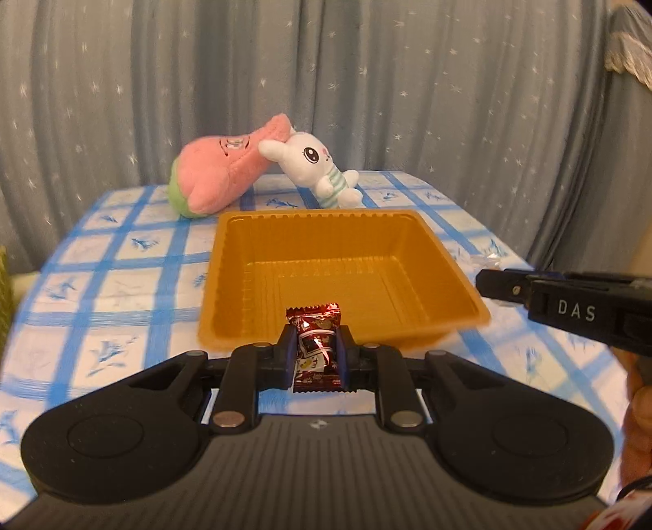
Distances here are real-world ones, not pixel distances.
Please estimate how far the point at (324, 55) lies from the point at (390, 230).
48.6 centimeters

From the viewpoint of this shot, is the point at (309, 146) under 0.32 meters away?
no

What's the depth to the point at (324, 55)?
60.3 centimeters

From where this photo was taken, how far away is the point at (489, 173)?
96.0 centimeters

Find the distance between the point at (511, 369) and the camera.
27.4 centimeters

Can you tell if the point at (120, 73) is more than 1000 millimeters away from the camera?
no

